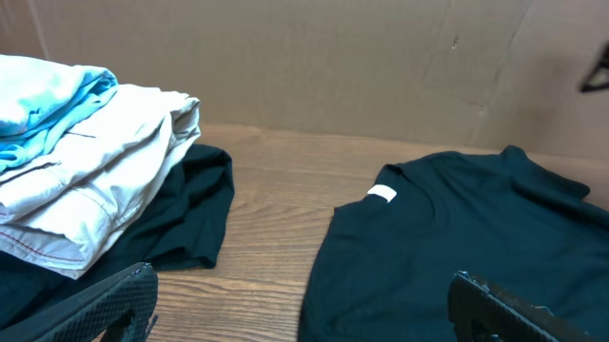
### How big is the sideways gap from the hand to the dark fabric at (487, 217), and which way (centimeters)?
For the dark fabric at (487, 217): 25.1cm to the right.

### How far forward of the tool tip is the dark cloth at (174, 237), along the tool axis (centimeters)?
The dark cloth at (174, 237): 17.4cm.

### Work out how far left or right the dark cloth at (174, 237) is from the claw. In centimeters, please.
Best guess: 13.0cm to the left.

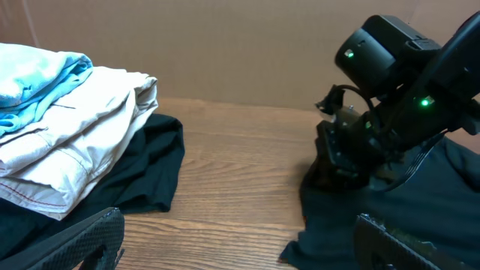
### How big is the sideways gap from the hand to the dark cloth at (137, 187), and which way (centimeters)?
For the dark cloth at (137, 187): 13.0cm to the left.

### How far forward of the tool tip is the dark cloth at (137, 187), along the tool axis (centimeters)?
The dark cloth at (137, 187): 17.4cm.

